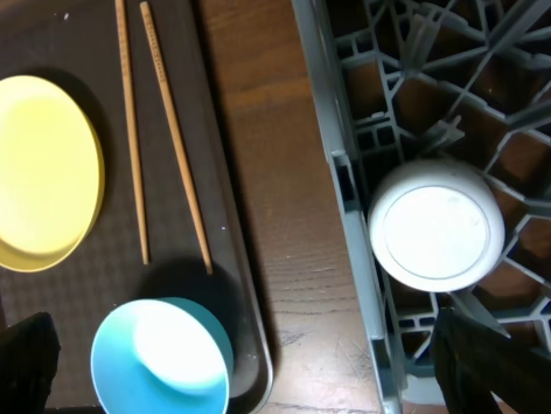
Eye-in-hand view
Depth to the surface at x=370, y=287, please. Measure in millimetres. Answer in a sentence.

Measured from the camera, the surface at x=370, y=287 is 193 millimetres away.

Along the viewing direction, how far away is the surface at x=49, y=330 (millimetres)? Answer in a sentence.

Along the camera's viewing axis, the surface at x=49, y=330 is 88 millimetres out.

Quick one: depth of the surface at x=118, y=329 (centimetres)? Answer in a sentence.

From the lens, the surface at x=118, y=329 is about 31.5 centimetres away.

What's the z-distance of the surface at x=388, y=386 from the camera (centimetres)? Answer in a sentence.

The depth of the surface at x=388, y=386 is 19.7 centimetres.

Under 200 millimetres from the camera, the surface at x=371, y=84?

nope

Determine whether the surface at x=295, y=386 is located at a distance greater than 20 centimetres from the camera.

yep

